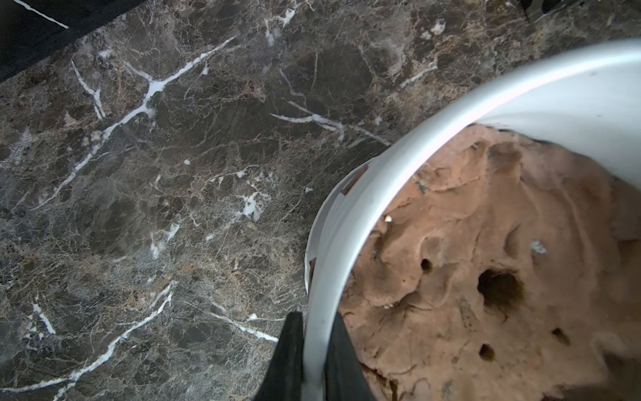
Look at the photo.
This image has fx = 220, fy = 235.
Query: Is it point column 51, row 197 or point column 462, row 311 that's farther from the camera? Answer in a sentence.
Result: Of point column 51, row 197 and point column 462, row 311, the more distant from the viewpoint is point column 51, row 197.
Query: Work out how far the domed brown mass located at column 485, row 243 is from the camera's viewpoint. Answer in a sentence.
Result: Looking through the camera, the domed brown mass located at column 485, row 243 is about 10.6cm away.
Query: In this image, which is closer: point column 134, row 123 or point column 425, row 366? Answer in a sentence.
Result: Weighing point column 134, row 123 against point column 425, row 366 for camera distance, the nearer is point column 425, row 366.
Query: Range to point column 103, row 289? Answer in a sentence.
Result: In this image, the depth of point column 103, row 289 is roughly 25.0cm.
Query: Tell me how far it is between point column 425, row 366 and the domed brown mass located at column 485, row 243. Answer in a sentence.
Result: The distance separating point column 425, row 366 and the domed brown mass located at column 485, row 243 is roughly 6.1cm.
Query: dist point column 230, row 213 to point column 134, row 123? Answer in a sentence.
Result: The distance separating point column 230, row 213 and point column 134, row 123 is roughly 14.3cm.
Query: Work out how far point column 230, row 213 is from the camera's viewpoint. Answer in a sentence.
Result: The camera's distance to point column 230, row 213 comes out to 24.5cm.
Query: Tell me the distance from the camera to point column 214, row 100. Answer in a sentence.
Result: The distance from the camera to point column 214, row 100 is 24.6cm.
